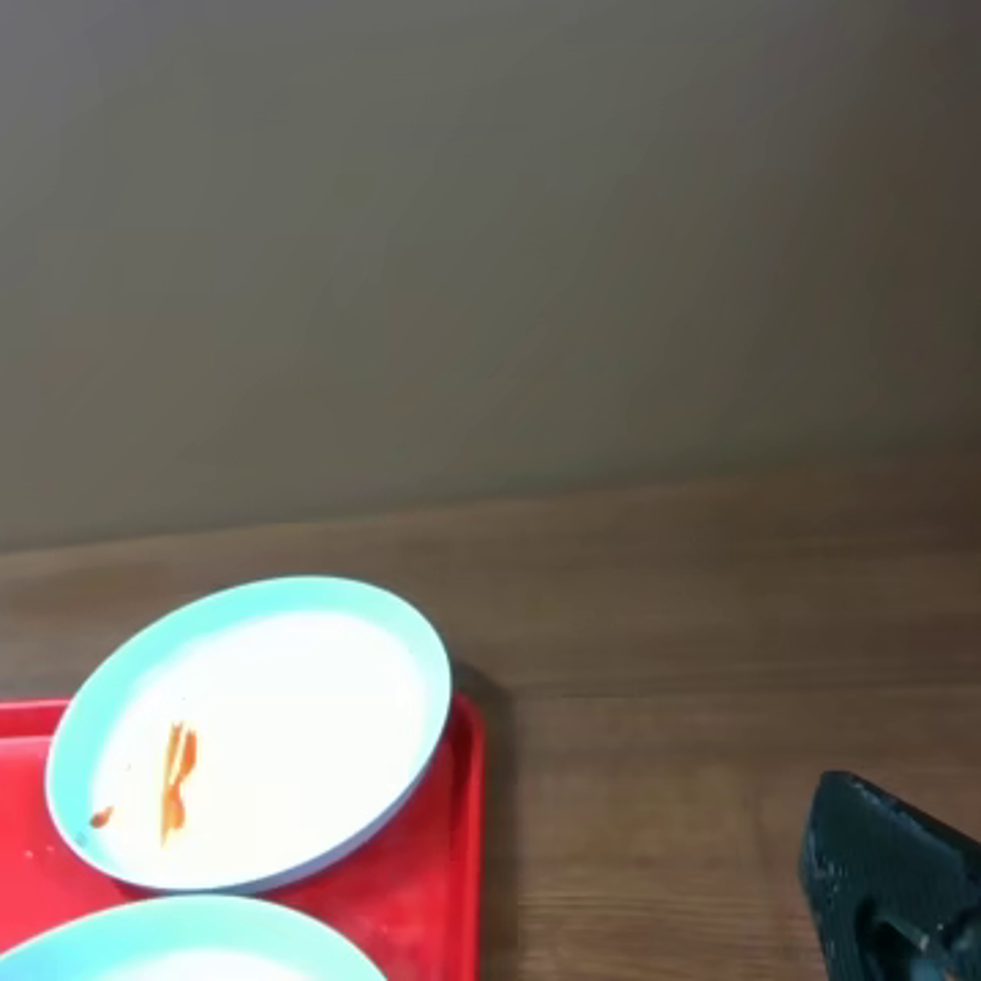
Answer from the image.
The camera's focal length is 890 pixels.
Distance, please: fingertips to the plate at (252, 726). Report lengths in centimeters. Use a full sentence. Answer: Measured at the fingertips, my distance to the plate at (252, 726) is 33 cm.
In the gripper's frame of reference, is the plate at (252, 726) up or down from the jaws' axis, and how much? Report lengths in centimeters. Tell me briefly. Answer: You'd move 20 cm down.
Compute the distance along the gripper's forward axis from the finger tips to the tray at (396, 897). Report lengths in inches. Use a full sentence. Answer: The approach depth from the fingertips to the tray at (396, 897) is about 6 in.
